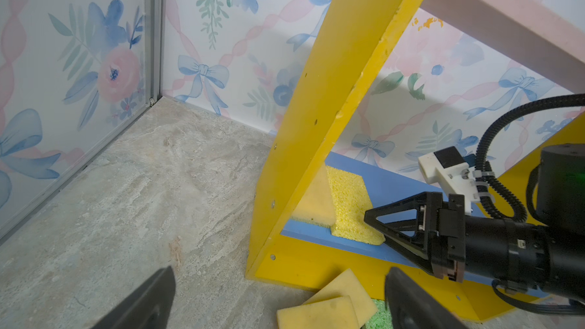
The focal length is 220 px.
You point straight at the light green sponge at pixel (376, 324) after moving 16.6 cm right and 31.3 cm down.
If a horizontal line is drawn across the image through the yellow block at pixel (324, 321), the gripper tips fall above it.
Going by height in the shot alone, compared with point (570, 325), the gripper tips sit higher.
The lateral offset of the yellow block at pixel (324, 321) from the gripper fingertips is 6.8 cm right.
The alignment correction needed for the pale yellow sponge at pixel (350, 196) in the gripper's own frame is 11.6 cm right and 12.3 cm down.
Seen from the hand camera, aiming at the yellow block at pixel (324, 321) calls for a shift down.
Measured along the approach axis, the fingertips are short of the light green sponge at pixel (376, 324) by 14.4 cm.
